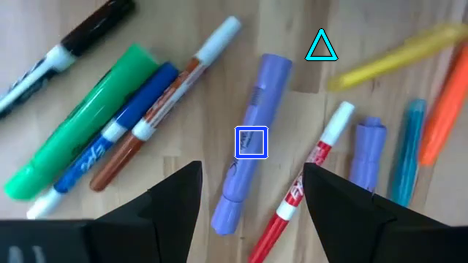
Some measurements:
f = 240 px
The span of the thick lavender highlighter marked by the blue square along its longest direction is 12.3 centimeters.
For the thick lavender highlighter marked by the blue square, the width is 1.7 centimeters.
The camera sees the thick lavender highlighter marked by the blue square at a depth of 14.8 centimeters.
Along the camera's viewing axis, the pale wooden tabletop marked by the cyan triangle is 15.3 centimeters out.
